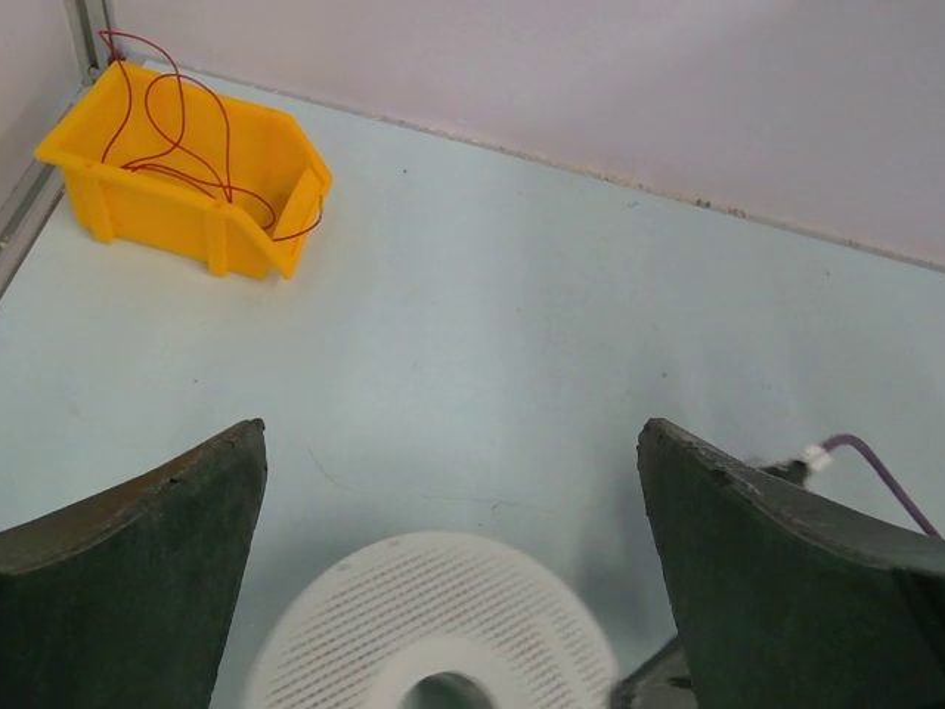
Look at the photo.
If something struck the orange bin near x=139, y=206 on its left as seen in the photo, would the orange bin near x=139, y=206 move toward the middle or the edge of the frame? the middle
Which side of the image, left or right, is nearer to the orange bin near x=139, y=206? left
